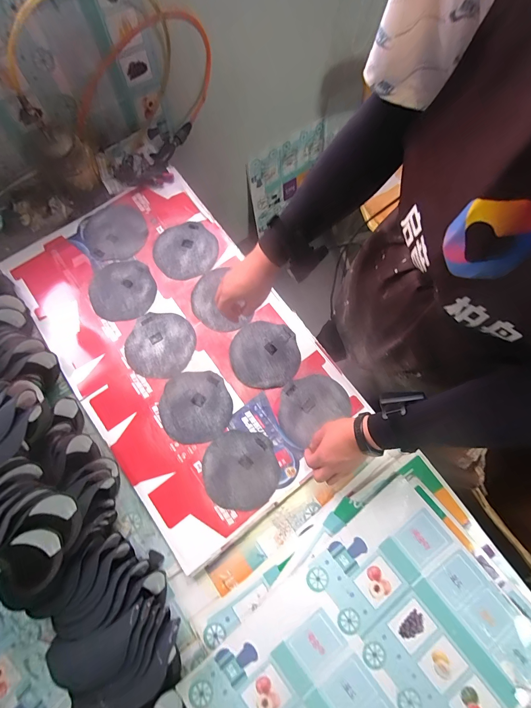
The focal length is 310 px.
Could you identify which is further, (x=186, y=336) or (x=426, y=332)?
(x=186, y=336)

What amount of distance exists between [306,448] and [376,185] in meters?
0.47

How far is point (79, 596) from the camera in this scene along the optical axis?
0.50 meters

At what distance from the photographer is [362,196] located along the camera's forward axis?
0.46m

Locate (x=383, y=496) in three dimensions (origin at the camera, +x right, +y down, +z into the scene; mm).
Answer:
(227, 275, 605)

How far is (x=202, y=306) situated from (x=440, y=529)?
0.65 meters

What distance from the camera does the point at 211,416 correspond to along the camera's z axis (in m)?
0.65

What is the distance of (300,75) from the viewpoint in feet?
3.53

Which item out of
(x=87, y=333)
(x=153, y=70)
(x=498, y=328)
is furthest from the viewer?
(x=153, y=70)

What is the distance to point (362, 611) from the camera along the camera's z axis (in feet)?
1.85

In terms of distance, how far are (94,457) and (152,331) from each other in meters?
0.28

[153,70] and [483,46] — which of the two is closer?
[483,46]

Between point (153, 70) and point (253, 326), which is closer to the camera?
point (253, 326)

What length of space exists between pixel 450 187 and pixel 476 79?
7.3cm

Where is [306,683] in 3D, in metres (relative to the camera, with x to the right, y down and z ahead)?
(0.071, 0.569, 0.542)

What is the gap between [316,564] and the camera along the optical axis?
0.58 metres

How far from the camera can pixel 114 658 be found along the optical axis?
46.6cm

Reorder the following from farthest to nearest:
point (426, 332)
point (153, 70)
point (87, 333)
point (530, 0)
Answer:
point (153, 70)
point (87, 333)
point (426, 332)
point (530, 0)

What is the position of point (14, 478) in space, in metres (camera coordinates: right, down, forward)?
(-0.382, 0.190, 0.478)

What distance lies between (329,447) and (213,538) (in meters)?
0.28

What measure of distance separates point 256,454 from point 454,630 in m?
0.46

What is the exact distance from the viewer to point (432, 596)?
56.8cm

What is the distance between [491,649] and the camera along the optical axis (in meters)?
0.55
